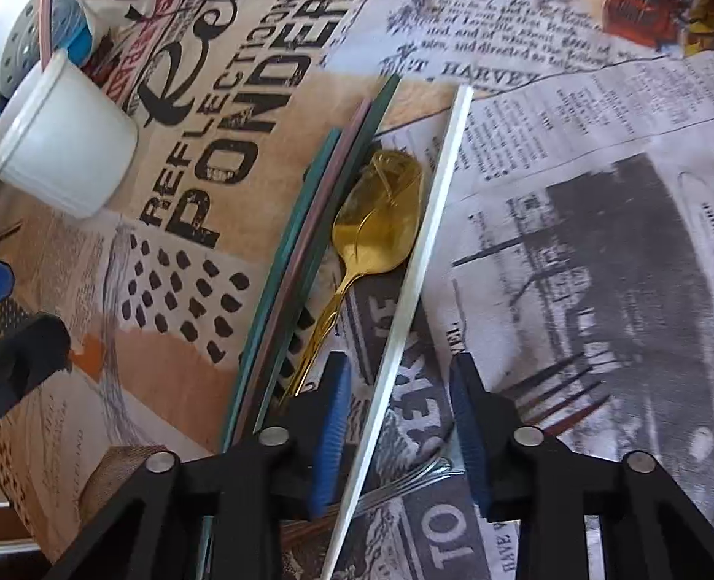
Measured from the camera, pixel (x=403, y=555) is 11.4 cm away.
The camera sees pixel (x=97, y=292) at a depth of 19.1 cm.
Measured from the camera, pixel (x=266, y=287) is 15.3 cm away.
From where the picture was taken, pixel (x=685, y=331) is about 10.0 cm away.
